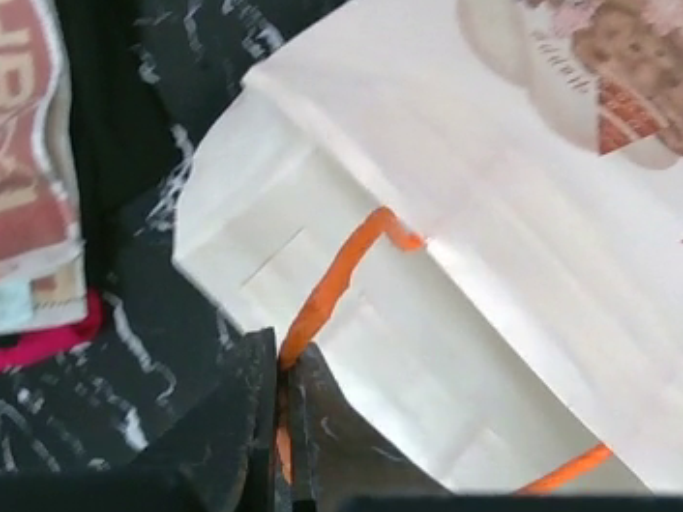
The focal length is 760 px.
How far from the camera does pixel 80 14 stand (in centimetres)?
45.3

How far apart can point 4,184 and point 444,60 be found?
30.9cm

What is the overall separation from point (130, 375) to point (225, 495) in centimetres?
45.8

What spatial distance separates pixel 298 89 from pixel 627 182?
0.110 m

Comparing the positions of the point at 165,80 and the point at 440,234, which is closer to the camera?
the point at 440,234

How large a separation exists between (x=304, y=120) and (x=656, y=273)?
116 mm

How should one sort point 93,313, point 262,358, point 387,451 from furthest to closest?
point 93,313, point 262,358, point 387,451

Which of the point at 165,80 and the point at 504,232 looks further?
the point at 165,80

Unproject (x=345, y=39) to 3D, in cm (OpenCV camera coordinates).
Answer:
(0.1, -6.3, 22.0)

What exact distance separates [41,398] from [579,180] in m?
0.418

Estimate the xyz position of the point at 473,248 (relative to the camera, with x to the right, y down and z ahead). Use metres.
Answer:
(0.035, -0.002, 0.205)

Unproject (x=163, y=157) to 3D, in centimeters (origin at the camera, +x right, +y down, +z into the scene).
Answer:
(-11.4, -6.3, 47.8)

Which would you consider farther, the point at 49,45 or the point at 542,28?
the point at 49,45

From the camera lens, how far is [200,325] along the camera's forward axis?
0.493 metres

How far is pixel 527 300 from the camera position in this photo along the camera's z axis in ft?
0.678

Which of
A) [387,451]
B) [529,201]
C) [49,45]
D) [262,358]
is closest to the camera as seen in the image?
[387,451]

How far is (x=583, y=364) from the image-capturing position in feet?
0.678

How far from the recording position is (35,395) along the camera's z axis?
0.517 metres

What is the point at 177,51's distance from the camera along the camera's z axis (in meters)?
0.474

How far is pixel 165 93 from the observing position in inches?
18.83

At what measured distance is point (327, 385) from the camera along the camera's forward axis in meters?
0.112

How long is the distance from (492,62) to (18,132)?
30.2cm

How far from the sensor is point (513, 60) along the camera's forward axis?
24.3 cm
